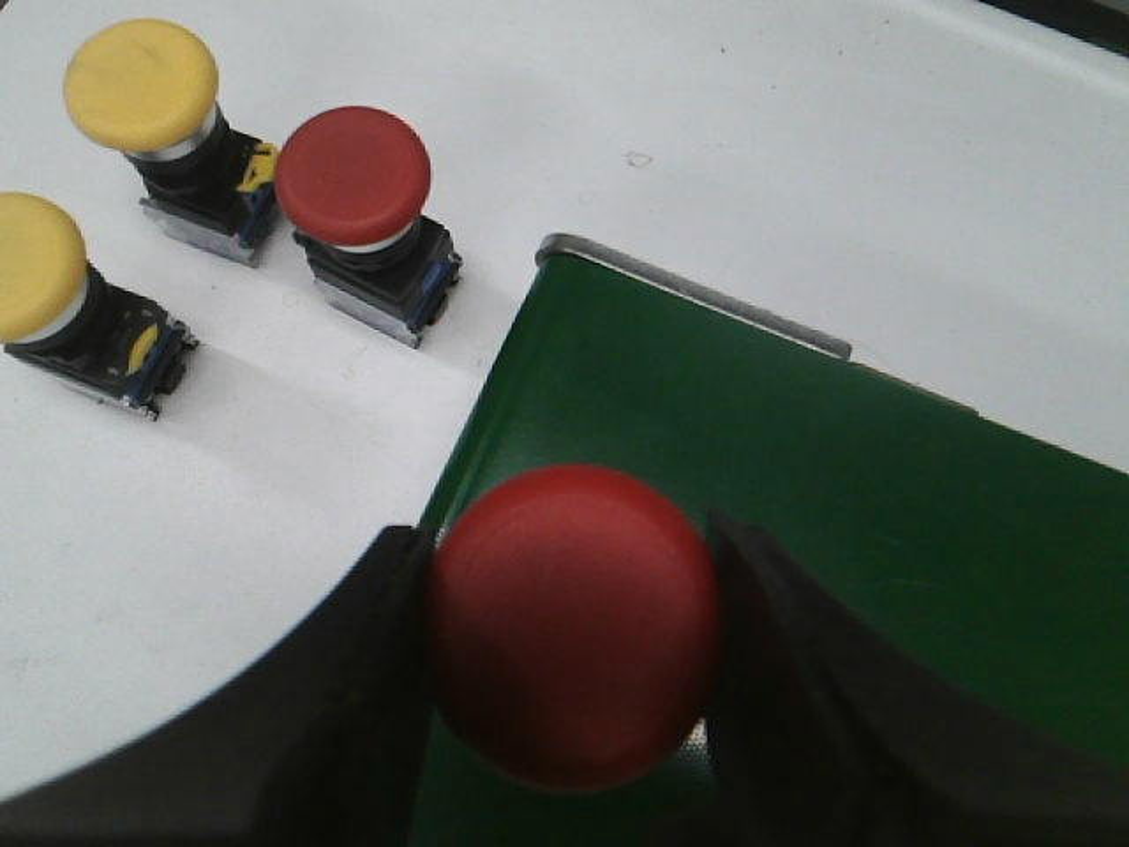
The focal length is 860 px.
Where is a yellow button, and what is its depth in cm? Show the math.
Position in the image: (143, 80)
Edge pixels: (64, 85), (217, 85)
Size in pixels = 217 − 64 = 153 px
Real size ≈ 3.8 cm
Depth = focal length × real size / size in pixels = 860 × 3.8 / 153 = 21.4 cm
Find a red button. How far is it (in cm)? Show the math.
Position in the image: (355, 166)
Edge pixels: (276, 176), (429, 176)
Size in pixels = 429 − 276 = 153 px
Real size ≈ 3.7 cm
Depth = focal length × real size / size in pixels = 860 × 3.7 / 153 = 20.8 cm
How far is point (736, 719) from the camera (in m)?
0.107
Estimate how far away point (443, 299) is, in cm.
27.7
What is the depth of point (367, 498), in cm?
26.6
